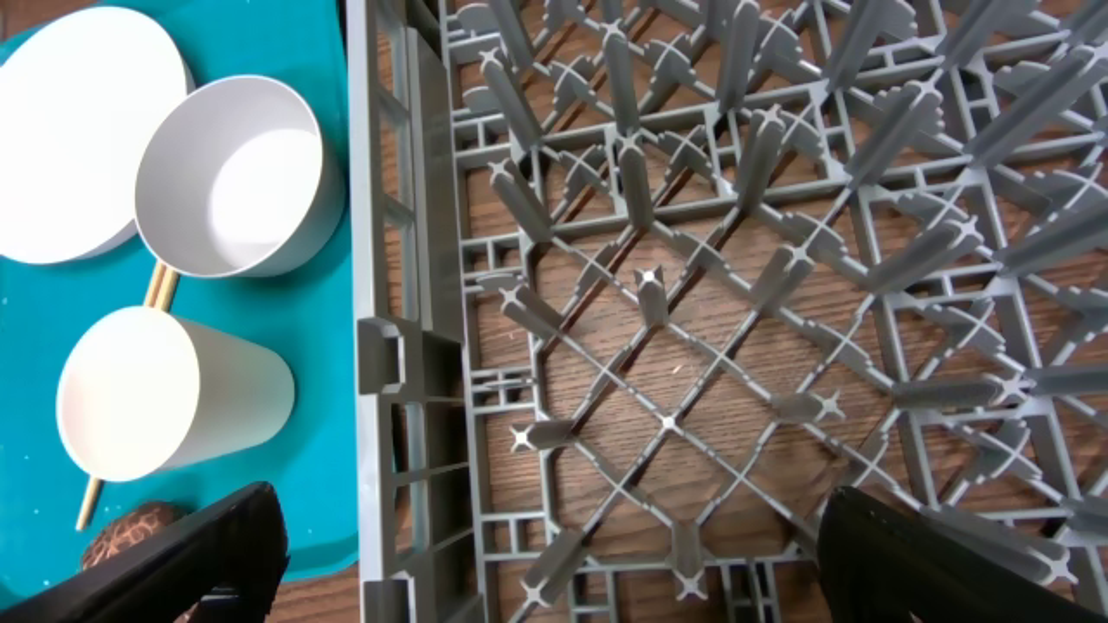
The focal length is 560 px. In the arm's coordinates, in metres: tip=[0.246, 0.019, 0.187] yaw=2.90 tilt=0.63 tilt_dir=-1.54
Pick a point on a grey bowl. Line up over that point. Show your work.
Grey bowl: pixel (234, 173)
Where the gripper would land: (624, 447)
Offset right in the image ≈ -0.242 m
Offset up in the image ≈ 0.164 m
Image right, in the arm's axes = (cos(yaw), sin(yaw)) = (cos(2.90), sin(2.90)) = (-0.971, 0.239)
Image up, in the arm's axes = (-sin(yaw), cos(yaw)) = (-0.239, -0.971)
Move = offset right × image right + offset up × image up = -0.242 × (-0.971, 0.239) + 0.164 × (-0.239, -0.971) = (0.196, -0.217) m
Goal = tip + move = (0.246, 0.019) + (0.196, -0.217) = (0.442, -0.198) m
Distance to move = √(0.196² + (-0.217)²) = 0.292 m
Lined up already (within 0.02 m)? 0.292 ≥ 0.02, so no
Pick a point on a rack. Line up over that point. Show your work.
Rack: pixel (693, 312)
Where the gripper would land: (624, 447)
Offset right in the image ≈ 0.035 m
Offset up in the image ≈ 0.067 m
Image right, in the arm's axes = (cos(yaw), sin(yaw)) = (cos(2.90), sin(2.90)) = (-0.971, 0.239)
Image up, in the arm's axes = (-sin(yaw), cos(yaw)) = (-0.239, -0.971)
Move = offset right × image right + offset up × image up = 0.035 × (-0.971, 0.239) + 0.067 × (-0.239, -0.971) = (-0.050, -0.057) m
Goal = tip + move = (0.246, 0.019) + (-0.050, -0.057) = (0.196, -0.038) m
Distance to move = √((-0.050)² + (-0.057)²) = 0.076 m
Lined up already (within 0.02 m)? 0.076 ≥ 0.02, so no
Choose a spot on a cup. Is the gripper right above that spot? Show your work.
Cup: pixel (156, 398)
Where the gripper would land: (624, 447)
Offset right in the image ≈ -0.202 m
Offset up in the image ≈ 0.022 m
Image right, in the arm's axes = (cos(yaw), sin(yaw)) = (cos(2.90), sin(2.90)) = (-0.971, 0.239)
Image up, in the arm's axes = (-sin(yaw), cos(yaw)) = (-0.239, -0.971)
Move = offset right × image right + offset up × image up = -0.202 × (-0.971, 0.239) + 0.022 × (-0.239, -0.971) = (0.191, -0.070) m
Goal = tip + move = (0.246, 0.019) + (0.191, -0.070) = (0.437, -0.051) m
Distance to move = √(0.191² + (-0.070)²) = 0.203 m
Lined up (within 0.02 m)? 0.203 ≥ 0.02, so no
